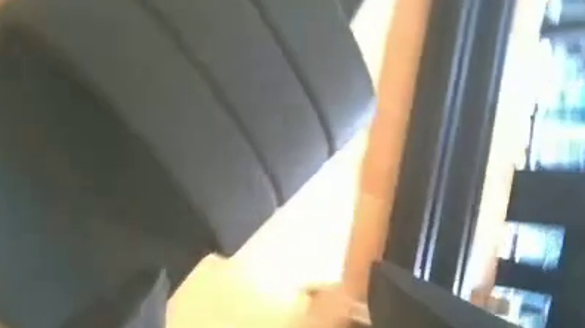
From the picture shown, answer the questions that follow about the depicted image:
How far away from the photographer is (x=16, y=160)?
4.99 inches

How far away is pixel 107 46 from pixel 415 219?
22.1cm

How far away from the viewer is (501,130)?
1.261 feet

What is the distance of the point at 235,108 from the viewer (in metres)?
0.131

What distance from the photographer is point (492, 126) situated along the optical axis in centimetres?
34.4

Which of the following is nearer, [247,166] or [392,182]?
[247,166]

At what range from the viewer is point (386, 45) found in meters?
0.285

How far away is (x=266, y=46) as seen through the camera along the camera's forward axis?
0.133 meters

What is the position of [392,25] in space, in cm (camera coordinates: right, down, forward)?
(5.5, -7.8, 28.9)

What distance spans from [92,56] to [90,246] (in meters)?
0.058

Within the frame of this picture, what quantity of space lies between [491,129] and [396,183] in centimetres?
9.0

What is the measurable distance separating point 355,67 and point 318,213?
4.34 inches

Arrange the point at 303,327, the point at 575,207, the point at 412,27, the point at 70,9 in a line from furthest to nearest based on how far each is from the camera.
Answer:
the point at 575,207, the point at 412,27, the point at 303,327, the point at 70,9

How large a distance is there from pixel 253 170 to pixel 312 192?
0.108 metres

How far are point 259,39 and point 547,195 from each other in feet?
1.748

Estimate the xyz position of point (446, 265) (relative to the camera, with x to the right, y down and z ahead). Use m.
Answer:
(0.098, 0.065, 0.318)

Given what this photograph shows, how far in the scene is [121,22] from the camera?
4.68 inches

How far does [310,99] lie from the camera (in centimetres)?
14.3

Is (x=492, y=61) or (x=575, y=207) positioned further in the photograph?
(x=575, y=207)

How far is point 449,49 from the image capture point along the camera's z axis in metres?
0.308

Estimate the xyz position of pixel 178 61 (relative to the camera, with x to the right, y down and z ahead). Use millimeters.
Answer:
(-30, -26, 123)

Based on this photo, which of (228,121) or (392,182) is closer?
(228,121)

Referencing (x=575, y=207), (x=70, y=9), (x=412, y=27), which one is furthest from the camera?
(x=575, y=207)
